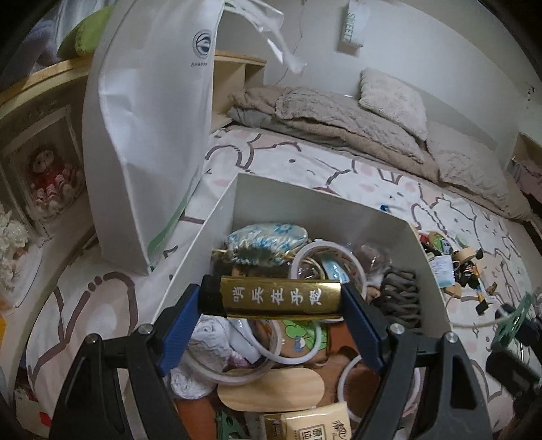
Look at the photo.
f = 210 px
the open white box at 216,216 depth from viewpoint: 21 cm
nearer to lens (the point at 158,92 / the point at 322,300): the point at 322,300
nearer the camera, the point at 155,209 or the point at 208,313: the point at 208,313
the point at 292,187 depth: 26 cm
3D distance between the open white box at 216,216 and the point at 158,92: 15 cm
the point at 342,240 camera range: 30 cm
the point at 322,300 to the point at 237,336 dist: 11 cm
